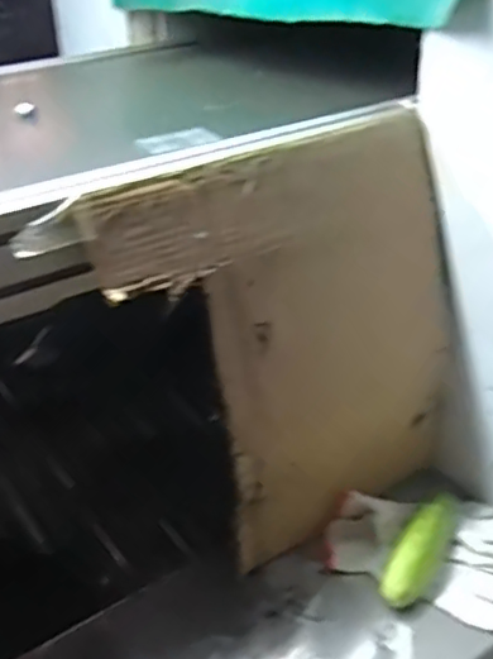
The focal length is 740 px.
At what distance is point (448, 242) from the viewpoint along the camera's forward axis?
71.2 centimetres

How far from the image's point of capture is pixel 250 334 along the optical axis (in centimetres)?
62.0

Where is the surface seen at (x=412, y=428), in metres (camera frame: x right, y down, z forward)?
(0.169, 0.100, 0.779)

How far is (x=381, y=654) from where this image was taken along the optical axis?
647 mm

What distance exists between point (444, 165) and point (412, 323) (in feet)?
0.50

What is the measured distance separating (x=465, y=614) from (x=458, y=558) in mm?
56

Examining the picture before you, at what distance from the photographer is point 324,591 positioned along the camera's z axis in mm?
701

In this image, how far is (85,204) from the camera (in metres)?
0.53

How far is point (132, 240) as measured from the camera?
1.800ft

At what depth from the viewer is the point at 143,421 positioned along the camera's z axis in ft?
3.10

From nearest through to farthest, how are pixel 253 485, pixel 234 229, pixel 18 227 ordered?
pixel 18 227 < pixel 234 229 < pixel 253 485

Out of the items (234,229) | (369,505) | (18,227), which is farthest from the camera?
(369,505)

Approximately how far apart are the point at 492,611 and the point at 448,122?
1.442 ft

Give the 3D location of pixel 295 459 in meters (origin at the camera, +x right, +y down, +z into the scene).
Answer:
(0.045, 0.121, 0.707)

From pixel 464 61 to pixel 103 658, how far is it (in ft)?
1.99

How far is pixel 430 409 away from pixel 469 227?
20.5 cm

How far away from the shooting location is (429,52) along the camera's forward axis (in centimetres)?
66.1

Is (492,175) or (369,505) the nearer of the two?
(492,175)

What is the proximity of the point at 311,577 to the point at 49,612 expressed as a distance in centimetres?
39.1

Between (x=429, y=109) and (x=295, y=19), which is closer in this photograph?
(x=429, y=109)

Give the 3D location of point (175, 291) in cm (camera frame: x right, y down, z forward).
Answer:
(-5.5, -3.0, 57.3)

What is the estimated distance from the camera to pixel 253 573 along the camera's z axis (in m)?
0.72

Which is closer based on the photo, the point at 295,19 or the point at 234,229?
the point at 234,229
